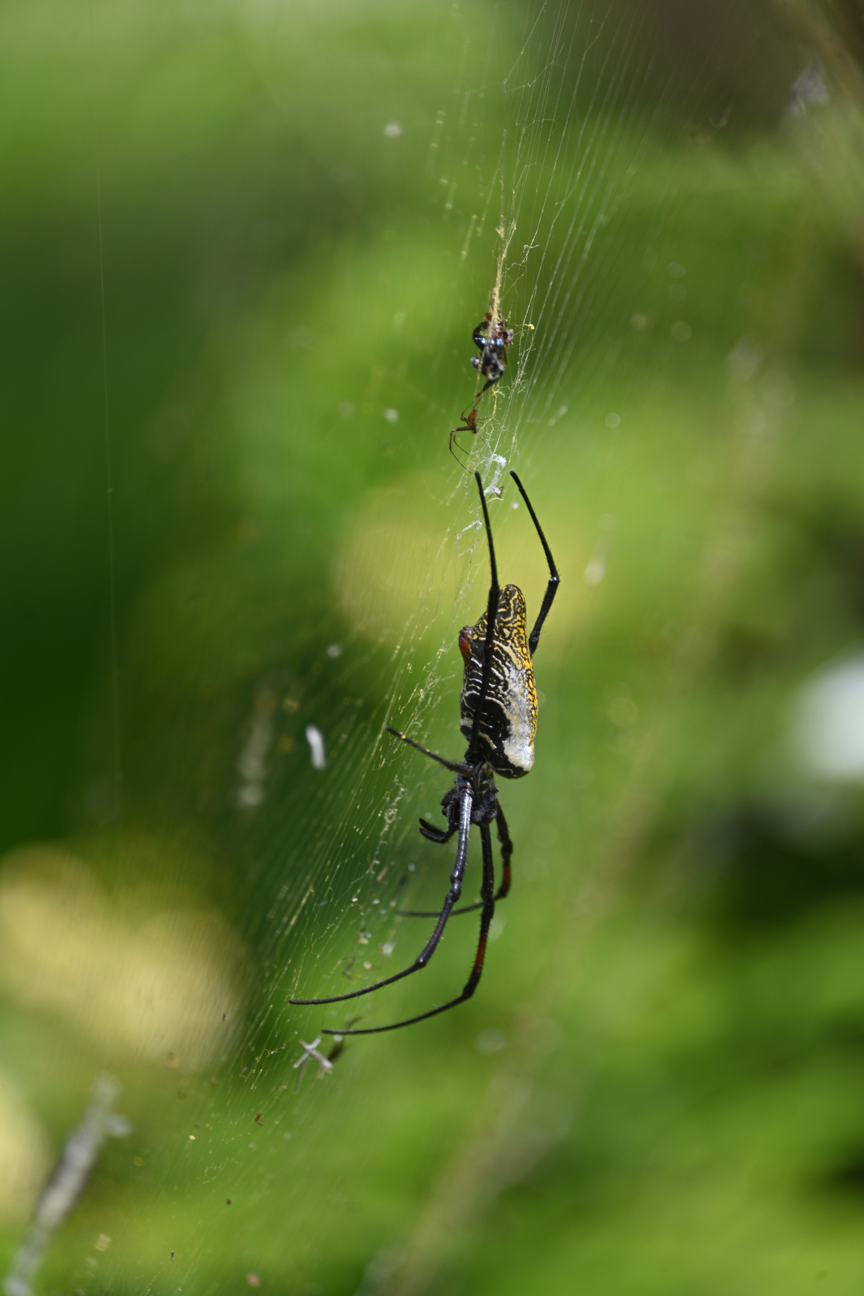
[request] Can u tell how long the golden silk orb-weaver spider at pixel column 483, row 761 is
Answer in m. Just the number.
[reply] 0.090
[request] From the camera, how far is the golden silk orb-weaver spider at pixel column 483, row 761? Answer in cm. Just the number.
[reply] 19.5
